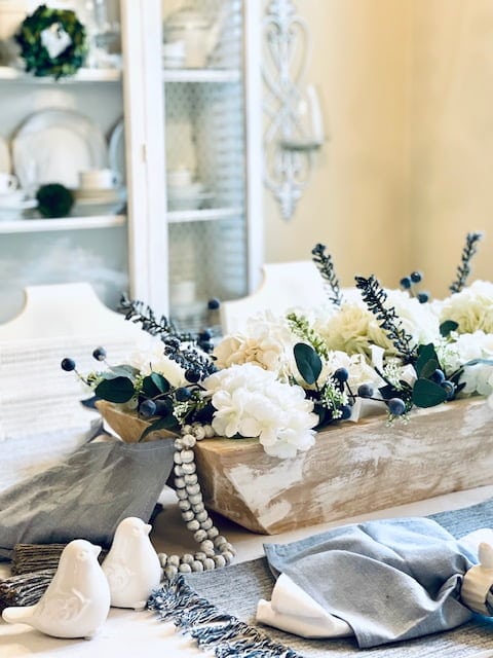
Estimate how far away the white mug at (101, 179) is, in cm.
302.5
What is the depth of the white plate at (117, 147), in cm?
308.4
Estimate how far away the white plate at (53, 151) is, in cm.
306.6
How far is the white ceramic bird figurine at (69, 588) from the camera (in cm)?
103.1
